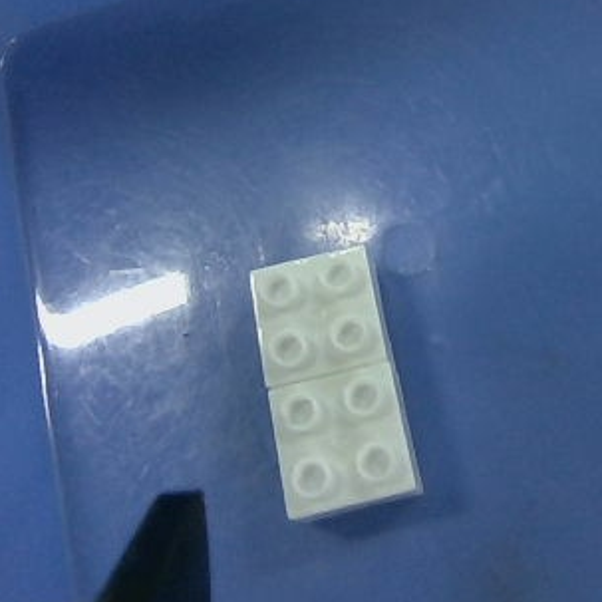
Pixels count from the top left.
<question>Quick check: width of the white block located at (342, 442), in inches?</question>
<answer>about 1.2 inches</answer>
